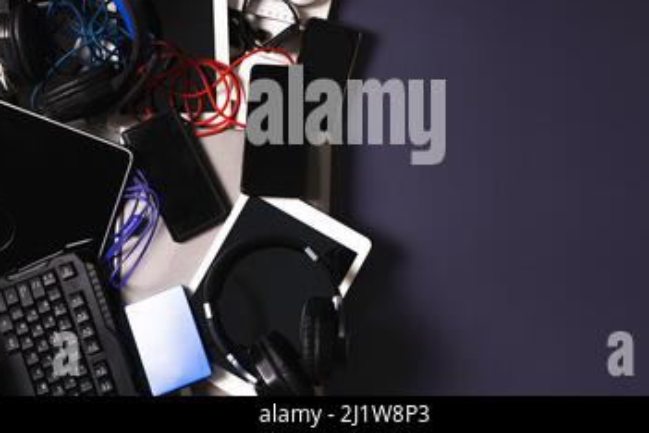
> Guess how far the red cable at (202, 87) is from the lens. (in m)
Approx. 1.35 metres.
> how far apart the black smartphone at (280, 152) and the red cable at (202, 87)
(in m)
Approx. 0.12 metres.
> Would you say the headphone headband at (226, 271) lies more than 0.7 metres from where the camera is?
Yes.
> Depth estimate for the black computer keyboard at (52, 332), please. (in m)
Approx. 1.28 metres.
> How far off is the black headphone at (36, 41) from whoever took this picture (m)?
Approx. 1.28 metres.
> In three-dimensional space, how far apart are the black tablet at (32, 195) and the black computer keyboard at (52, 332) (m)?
Approx. 0.16 metres.
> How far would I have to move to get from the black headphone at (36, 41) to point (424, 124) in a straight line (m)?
Approx. 0.47 metres.
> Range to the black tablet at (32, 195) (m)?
Approx. 1.30 metres.
